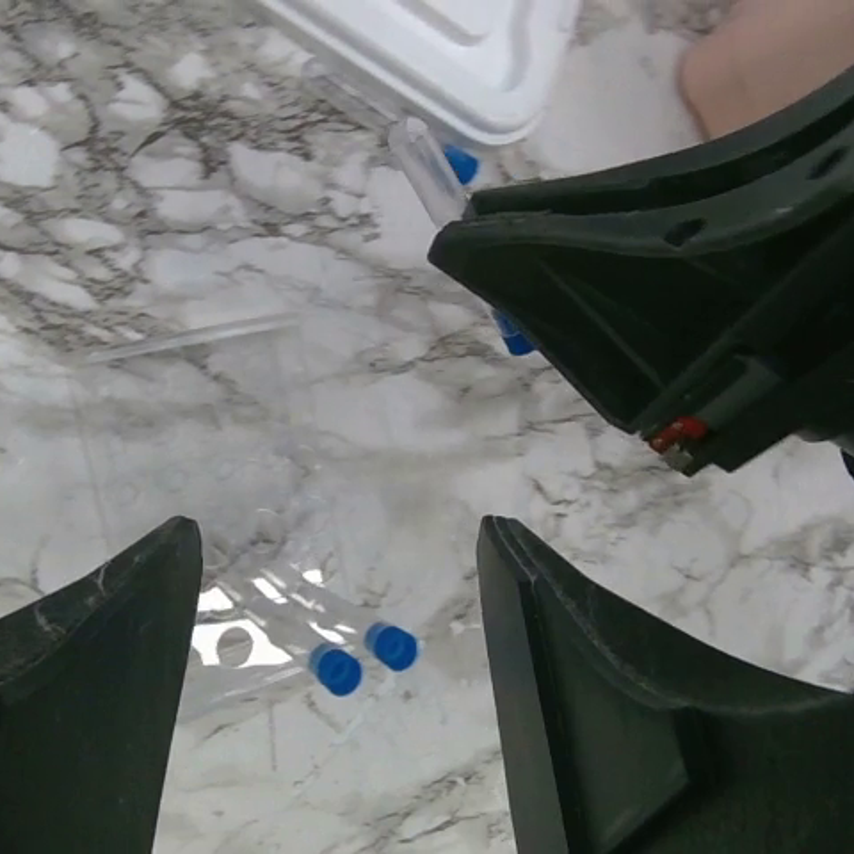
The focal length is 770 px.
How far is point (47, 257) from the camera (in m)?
0.266
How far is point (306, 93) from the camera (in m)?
0.304
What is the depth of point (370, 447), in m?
0.331
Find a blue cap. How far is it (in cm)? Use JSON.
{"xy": [333, 666], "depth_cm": 23.8}
